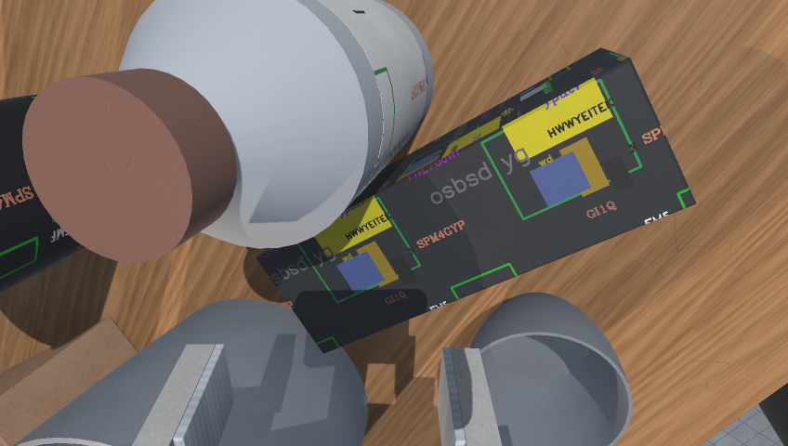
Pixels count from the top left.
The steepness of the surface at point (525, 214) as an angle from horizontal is 0 deg.
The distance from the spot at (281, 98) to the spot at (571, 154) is 3 inches.
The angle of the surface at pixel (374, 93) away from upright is 0 deg.
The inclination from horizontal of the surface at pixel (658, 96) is 0 deg.
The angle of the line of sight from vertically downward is 26 deg.
